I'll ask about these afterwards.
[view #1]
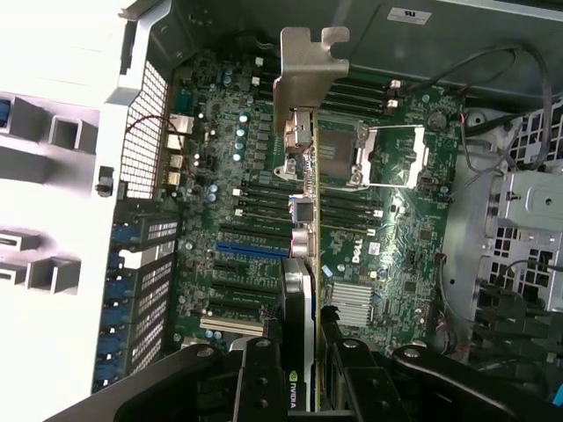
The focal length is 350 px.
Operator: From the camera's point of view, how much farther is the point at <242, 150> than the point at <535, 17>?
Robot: approx. 127 millimeters
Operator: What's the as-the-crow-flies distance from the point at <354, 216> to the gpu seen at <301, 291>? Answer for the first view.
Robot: approx. 245 millimeters
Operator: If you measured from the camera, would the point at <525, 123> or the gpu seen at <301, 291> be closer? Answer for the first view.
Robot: the gpu seen at <301, 291>
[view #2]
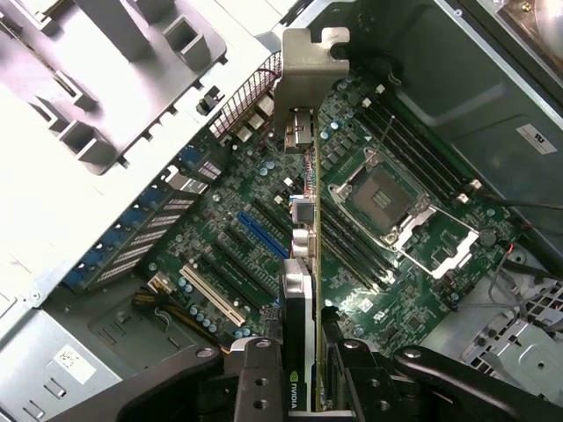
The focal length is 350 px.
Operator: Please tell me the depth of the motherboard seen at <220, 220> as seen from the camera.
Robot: approx. 370 millimeters
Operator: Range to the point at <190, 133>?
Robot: approx. 220 millimeters
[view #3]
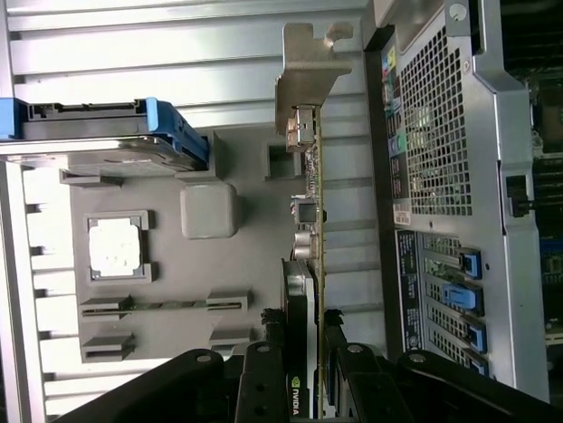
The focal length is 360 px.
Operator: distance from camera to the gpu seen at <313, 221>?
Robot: approx. 155 millimeters
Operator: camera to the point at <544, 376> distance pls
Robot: approx. 168 millimeters
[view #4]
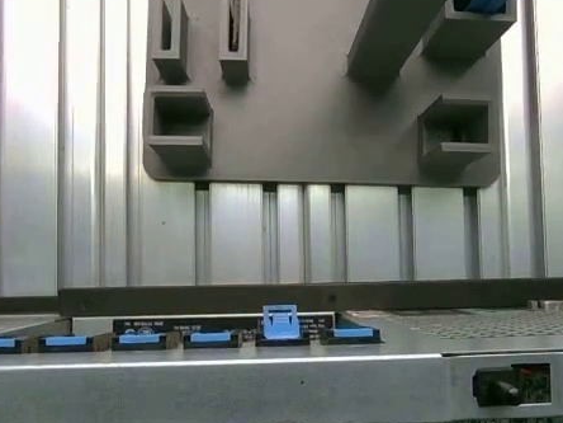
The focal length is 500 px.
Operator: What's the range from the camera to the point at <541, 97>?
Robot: approx. 308 millimeters
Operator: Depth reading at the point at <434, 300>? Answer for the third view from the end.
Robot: approx. 380 millimeters
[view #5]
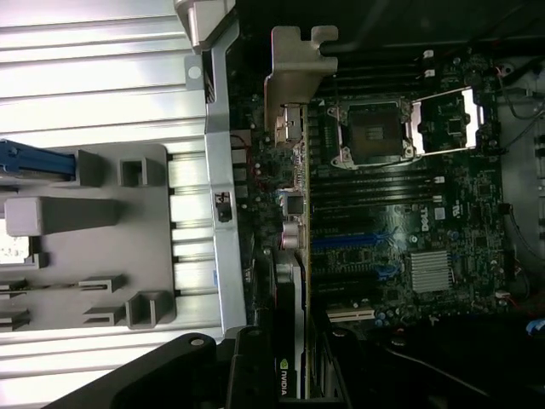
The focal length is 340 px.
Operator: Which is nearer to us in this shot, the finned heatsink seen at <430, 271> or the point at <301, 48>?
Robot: the point at <301, 48>
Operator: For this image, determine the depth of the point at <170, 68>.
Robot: approx. 385 millimeters
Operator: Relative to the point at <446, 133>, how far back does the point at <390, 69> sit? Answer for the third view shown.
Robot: approx. 84 millimeters
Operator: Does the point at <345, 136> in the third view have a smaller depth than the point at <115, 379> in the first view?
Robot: no
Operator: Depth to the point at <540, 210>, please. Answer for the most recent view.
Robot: approx. 395 millimeters
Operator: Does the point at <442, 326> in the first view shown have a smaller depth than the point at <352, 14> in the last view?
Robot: no
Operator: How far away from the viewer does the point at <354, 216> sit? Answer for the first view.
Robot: approx. 372 millimeters
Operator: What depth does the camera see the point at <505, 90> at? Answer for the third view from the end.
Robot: approx. 167 millimeters
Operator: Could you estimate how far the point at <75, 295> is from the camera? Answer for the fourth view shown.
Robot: approx. 270 millimeters
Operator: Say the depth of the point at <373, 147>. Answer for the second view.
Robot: approx. 372 millimeters
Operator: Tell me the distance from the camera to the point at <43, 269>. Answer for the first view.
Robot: approx. 356 millimeters
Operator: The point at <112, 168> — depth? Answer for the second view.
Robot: approx. 383 millimeters
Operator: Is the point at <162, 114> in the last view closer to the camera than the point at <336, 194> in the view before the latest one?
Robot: no
